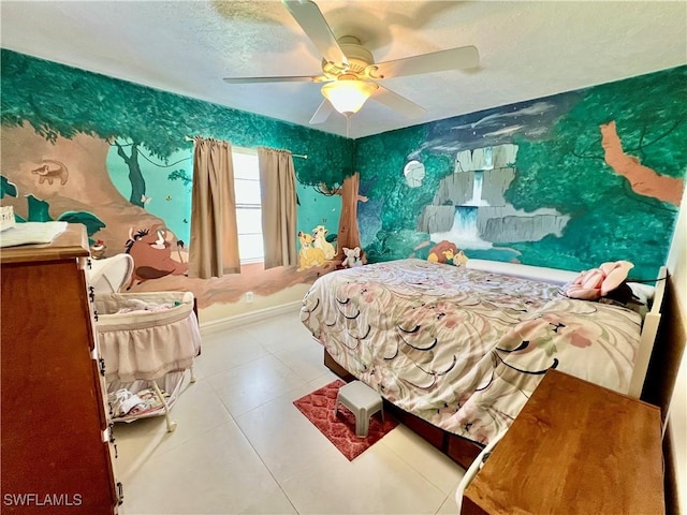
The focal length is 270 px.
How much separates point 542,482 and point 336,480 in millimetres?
1172

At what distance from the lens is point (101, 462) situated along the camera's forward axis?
0.97 m

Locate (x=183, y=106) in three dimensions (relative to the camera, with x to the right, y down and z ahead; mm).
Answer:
(-1503, -1412, 2562)

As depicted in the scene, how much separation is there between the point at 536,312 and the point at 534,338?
258mm

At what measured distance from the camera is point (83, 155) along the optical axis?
7.06ft

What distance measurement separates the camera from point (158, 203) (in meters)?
2.55

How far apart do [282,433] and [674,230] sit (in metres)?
2.95

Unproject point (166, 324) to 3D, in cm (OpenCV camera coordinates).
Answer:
(-105, 40, 163)

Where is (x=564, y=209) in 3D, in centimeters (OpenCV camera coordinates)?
(188, -41, 234)

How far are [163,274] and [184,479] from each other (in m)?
1.83

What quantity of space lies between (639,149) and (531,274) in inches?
45.0

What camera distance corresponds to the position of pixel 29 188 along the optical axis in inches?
78.4

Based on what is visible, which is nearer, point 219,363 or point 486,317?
point 486,317

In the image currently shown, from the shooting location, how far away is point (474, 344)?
1394 millimetres

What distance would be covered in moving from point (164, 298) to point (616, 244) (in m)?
3.47

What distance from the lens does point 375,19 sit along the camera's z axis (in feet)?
4.75

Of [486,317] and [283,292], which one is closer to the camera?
[486,317]

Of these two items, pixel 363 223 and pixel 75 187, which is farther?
pixel 363 223

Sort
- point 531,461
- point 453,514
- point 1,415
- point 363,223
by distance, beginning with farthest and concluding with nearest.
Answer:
point 363,223
point 453,514
point 1,415
point 531,461

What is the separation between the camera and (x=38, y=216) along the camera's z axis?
2039 mm

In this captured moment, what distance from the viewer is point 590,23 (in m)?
1.44

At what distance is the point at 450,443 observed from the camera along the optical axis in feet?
4.96

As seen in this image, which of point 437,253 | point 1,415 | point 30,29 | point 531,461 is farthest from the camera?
point 437,253
